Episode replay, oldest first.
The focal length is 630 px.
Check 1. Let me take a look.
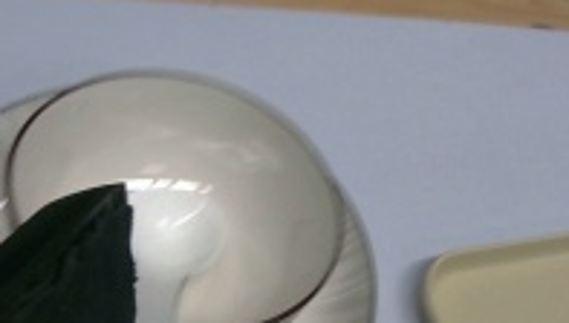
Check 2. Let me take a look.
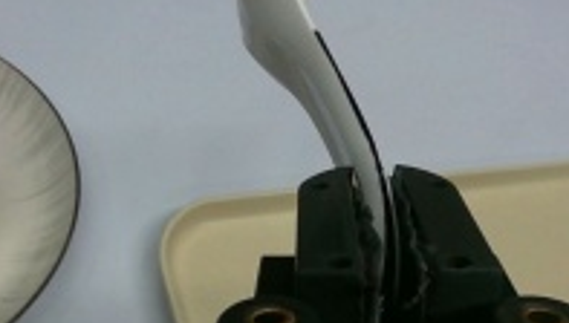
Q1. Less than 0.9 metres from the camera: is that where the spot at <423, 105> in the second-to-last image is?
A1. Yes.

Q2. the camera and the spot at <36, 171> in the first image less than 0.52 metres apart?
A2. Yes.

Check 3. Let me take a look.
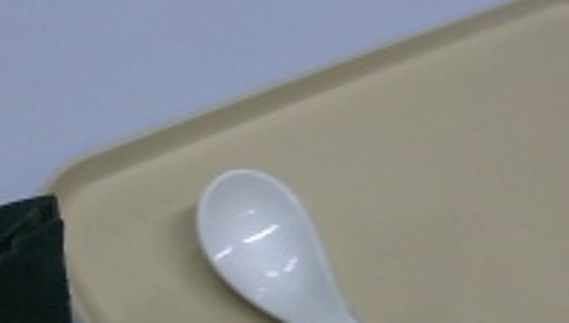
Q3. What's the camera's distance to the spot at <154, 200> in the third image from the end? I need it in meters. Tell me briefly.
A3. About 0.263 metres.

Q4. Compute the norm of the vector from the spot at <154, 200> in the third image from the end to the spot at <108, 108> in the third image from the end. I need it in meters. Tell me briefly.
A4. Close to 0.044 metres.

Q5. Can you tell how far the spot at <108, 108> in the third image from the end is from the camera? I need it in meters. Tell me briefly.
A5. I'd estimate 0.243 metres.

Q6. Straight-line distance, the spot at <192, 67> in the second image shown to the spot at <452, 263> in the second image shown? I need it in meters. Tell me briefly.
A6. Estimated: 0.307 metres.

